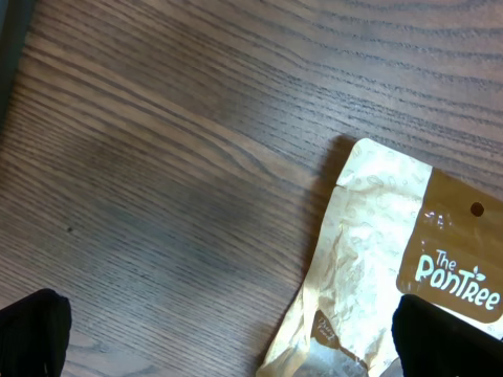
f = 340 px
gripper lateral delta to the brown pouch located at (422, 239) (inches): 4 right
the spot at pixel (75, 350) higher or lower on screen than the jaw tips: lower
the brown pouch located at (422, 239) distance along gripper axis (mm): 74
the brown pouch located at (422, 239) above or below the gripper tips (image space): above
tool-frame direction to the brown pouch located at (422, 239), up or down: down
